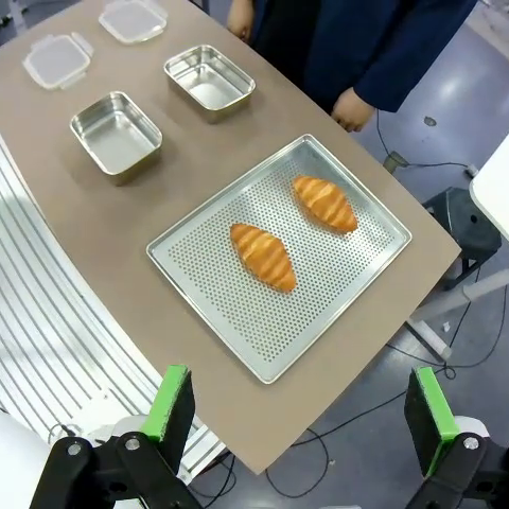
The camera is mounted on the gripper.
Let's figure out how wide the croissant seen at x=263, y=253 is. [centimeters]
6.8 cm
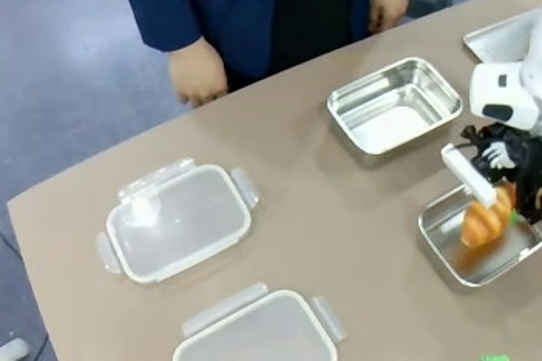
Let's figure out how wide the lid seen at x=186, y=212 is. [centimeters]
19.0 cm
